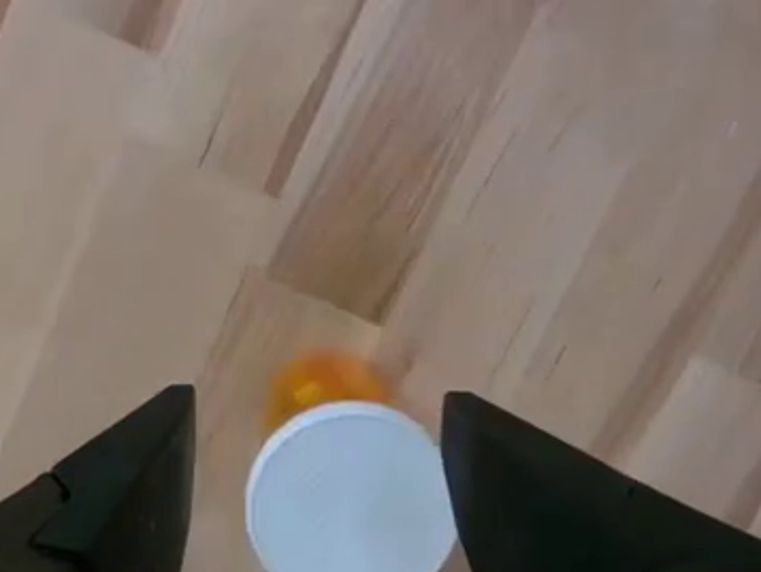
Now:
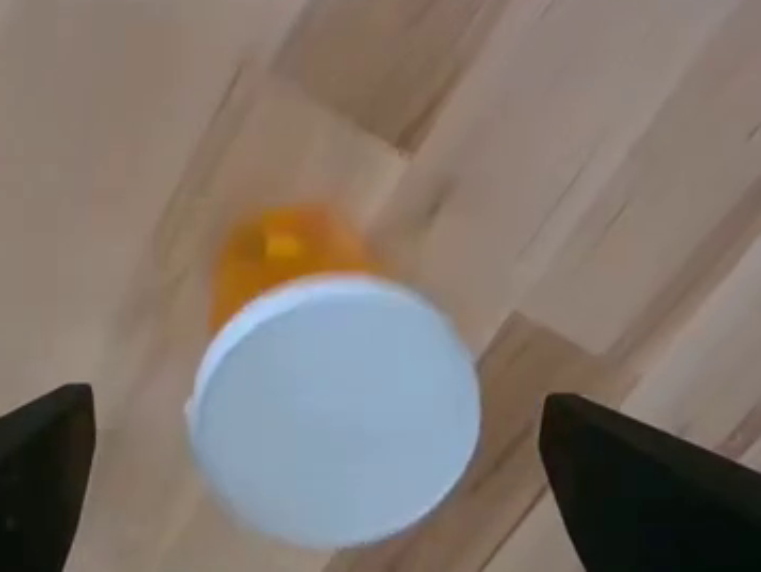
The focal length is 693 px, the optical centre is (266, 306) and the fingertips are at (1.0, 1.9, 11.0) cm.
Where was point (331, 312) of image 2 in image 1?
[341, 428]
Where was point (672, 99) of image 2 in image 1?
[583, 265]
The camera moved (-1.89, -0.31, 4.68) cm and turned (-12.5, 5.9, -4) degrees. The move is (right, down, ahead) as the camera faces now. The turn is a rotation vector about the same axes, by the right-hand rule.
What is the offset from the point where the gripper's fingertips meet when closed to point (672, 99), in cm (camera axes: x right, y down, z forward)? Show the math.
Match in image 1: (583, 265)
Lens distortion: small
Corrected for the turn = (583, 265) rotated by (12.5, -5.9, 4) degrees = (516, 134)
Shift in x = 516 - 672 = -156 px
Pixels from centre = 516 - 266 = 250 px
Depth = (focal length * move right - pixels from centre * move ahead) / shift = (693 * (-1.89) - 250 * 4.68) / (-156) = (-1309.77 - 1170) / (-156) = -2479.77 / (-156) = 15.9 cm
Right of the camera = (x - centre x) * depth / focal length = (672 - 266) * 15.9 / 693 = 9.3 cm
Down from the camera = (y - centre y) * depth / focal length = (99 - 306) * 15.9 / 693 = -4.7 cm
From the fingertips = (right, down, depth) - fingertips = (9.3, -4.7, 15.9) - (1.0, 1.9, 11.0) = (8.3, -6.6, 4.9) cm
Between the fingers? no
